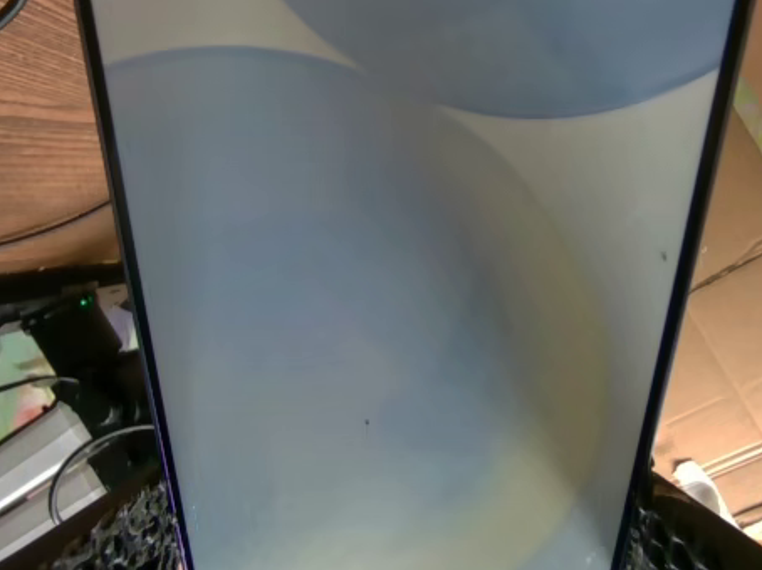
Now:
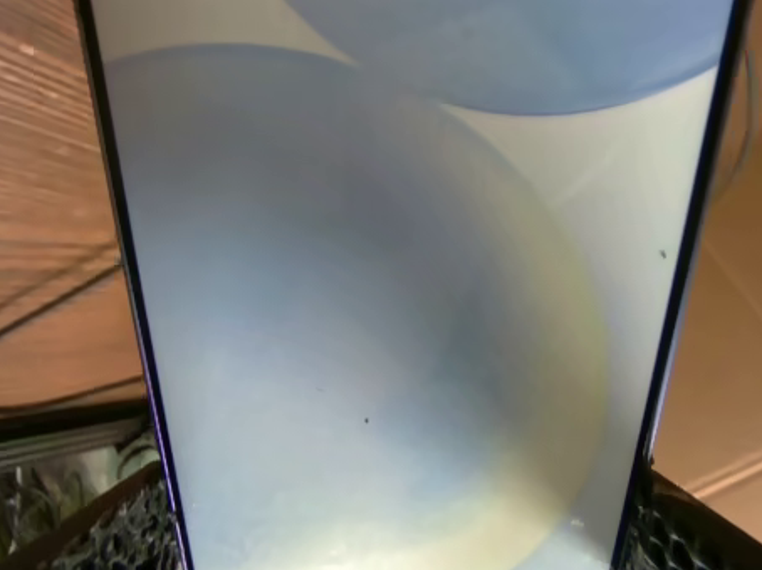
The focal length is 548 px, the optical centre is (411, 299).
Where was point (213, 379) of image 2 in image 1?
moved
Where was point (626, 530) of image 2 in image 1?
on the gripper
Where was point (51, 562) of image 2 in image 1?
on the gripper
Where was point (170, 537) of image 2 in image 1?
on the gripper
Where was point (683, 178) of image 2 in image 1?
moved
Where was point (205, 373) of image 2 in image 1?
moved
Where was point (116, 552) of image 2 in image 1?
on the gripper
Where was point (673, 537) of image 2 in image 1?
on the gripper
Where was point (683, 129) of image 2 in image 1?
moved
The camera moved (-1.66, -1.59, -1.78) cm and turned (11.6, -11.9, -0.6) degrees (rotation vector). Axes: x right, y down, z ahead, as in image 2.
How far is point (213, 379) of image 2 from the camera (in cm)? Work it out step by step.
Same point in image 1: it moved, so can't triangulate
Depth by eye ≈ 7.8 cm
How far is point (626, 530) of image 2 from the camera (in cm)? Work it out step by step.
Same point in image 1: it moves with the camera, so can't triangulate
Depth by eye ≈ 8.9 cm
